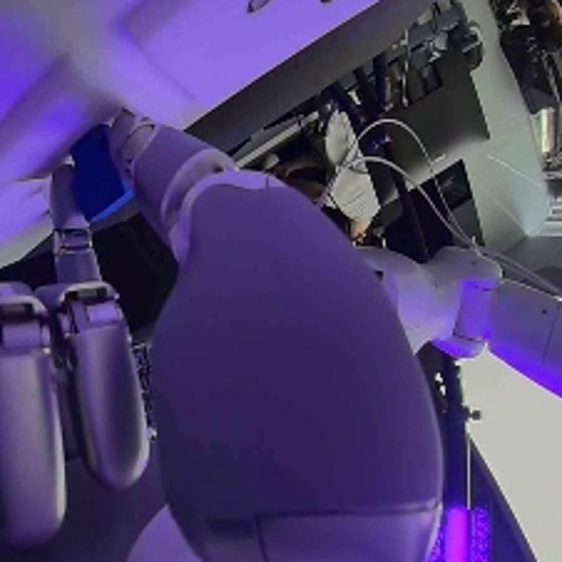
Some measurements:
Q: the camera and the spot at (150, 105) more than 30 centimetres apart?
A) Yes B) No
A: B
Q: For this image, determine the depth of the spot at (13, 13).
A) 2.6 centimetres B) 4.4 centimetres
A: B
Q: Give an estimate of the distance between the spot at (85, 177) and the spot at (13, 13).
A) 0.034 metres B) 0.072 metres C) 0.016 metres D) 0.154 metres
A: B
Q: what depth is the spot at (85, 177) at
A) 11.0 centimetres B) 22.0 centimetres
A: A
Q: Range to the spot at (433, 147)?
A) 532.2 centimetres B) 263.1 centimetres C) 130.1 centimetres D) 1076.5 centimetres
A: C
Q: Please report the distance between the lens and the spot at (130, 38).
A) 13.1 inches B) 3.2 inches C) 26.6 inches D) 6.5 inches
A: B
